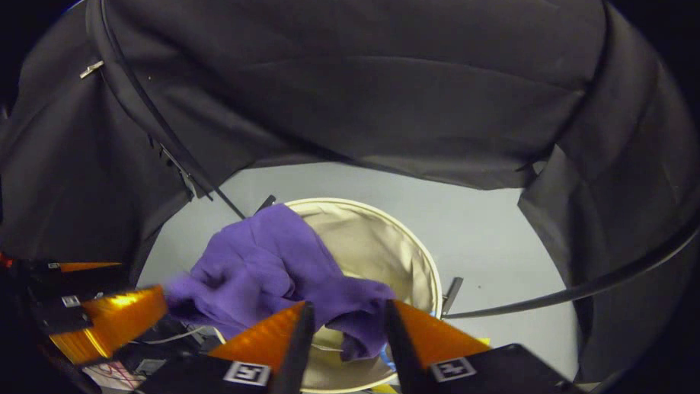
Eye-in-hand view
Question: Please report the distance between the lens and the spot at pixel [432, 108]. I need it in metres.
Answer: 0.67 meters.

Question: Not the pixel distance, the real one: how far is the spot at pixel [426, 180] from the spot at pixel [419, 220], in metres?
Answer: They're about 0.19 meters apart.

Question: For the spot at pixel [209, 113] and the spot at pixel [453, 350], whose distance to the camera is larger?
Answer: The spot at pixel [209, 113] sits farther back.

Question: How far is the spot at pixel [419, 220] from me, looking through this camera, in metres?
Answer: It's roughly 0.84 meters from the lens.

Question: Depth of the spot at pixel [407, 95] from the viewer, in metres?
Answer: I'd say 0.64 meters.

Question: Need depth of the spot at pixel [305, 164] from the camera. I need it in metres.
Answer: I'd say 1.01 meters.

